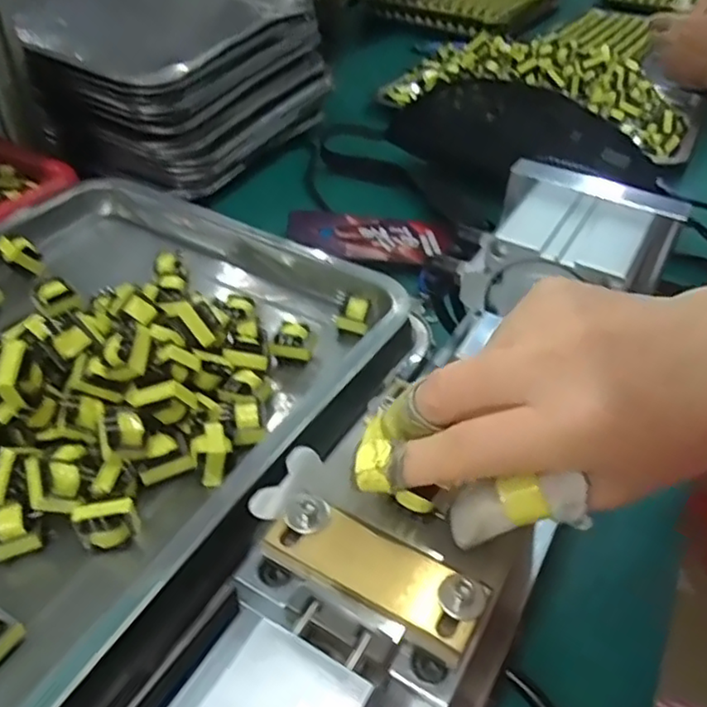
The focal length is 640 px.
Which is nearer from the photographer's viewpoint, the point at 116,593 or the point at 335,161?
the point at 116,593

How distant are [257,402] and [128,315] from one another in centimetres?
8.4

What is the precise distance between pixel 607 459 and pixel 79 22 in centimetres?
70.2

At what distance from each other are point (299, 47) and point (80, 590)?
0.597 m

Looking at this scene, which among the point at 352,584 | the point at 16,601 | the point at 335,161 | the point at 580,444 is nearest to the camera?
the point at 580,444

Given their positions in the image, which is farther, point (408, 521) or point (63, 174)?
point (63, 174)

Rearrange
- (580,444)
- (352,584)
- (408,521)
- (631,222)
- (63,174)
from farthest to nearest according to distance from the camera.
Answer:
1. (63,174)
2. (631,222)
3. (408,521)
4. (352,584)
5. (580,444)

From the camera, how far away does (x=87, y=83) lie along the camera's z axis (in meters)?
0.542

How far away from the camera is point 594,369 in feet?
0.588

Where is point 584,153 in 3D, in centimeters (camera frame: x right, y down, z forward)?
(21.3, -18.4, 59.1)

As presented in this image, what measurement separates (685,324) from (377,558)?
0.125m

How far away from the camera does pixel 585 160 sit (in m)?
0.592

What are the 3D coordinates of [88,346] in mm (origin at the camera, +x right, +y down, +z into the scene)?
(-135, -4, 326)

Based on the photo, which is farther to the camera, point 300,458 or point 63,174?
point 63,174

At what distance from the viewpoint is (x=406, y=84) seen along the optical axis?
85.0cm

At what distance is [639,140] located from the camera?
72.8 centimetres

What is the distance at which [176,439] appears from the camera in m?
0.320

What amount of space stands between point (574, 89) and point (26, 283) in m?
0.650

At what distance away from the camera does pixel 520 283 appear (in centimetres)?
35.5

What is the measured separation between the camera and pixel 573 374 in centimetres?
18.3

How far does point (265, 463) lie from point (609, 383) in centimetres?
18.3

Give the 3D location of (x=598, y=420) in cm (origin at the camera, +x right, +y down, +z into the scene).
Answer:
(6.9, 1.9, 18.0)

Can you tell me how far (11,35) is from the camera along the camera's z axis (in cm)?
53.2
